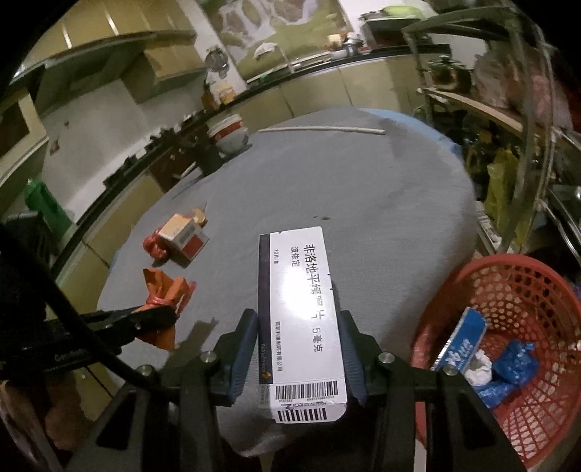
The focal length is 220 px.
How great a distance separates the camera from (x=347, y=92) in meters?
1.19

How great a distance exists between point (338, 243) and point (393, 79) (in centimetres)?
156.7

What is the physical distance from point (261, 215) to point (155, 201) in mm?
768

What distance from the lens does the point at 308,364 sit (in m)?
0.10

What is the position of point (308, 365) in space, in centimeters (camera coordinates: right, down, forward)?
(0.6, 5.2, 9.7)

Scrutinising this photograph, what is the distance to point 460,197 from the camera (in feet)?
0.60

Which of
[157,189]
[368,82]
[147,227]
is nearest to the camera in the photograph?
[147,227]

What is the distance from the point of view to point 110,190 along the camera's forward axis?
603 mm

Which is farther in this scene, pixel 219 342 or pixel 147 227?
pixel 147 227

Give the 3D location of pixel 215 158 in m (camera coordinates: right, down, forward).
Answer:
(-0.232, -0.288, 0.586)

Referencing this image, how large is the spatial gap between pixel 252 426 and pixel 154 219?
0.61 meters

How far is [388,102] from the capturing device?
1181mm

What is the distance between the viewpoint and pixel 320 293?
12.1 cm

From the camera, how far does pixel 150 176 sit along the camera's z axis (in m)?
0.78

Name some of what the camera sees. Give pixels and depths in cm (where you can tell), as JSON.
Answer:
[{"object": "thin white stick", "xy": [323, 128], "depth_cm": 47.5}, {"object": "red basket", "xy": [508, 283]}, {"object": "blue packet", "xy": [463, 343], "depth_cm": 18.7}, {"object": "white medicine box", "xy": [301, 312], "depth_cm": 11.5}, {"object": "bowl", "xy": [229, 133], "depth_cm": 55.2}]

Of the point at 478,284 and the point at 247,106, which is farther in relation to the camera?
the point at 247,106

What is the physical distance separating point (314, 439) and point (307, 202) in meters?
0.27

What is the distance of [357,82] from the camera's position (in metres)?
1.13
